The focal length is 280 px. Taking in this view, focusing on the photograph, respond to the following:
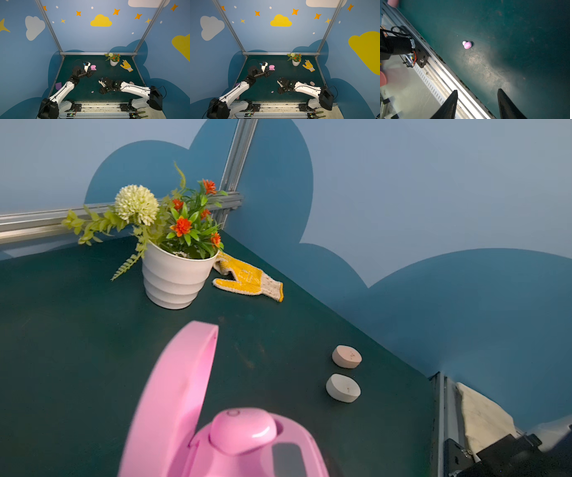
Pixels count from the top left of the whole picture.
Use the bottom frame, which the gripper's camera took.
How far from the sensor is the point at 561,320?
0.639m

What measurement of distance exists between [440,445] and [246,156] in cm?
75.5

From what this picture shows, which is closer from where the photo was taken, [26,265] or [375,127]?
[26,265]

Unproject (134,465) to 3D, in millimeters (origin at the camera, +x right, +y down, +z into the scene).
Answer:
(-38, 39, 65)

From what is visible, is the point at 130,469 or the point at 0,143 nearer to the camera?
the point at 130,469

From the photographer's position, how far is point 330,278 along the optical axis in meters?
0.788

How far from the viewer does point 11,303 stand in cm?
34.9

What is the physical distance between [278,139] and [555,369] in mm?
771

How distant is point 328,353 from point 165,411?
0.558m

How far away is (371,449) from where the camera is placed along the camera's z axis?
0.470m

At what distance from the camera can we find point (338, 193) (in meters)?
0.711

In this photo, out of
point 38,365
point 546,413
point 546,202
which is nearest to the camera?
point 38,365

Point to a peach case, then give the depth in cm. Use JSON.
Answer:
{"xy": [346, 356], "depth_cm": 58.6}

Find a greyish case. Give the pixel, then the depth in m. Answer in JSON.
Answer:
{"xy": [342, 387], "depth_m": 0.509}

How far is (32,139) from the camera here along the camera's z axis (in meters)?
0.361

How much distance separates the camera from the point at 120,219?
1.298 ft

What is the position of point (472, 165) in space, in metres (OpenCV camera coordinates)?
(0.349, -0.234, 0.606)

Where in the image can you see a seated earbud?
(243, 430)

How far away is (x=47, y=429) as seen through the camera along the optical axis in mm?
268

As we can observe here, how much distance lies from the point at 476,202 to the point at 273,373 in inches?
20.16
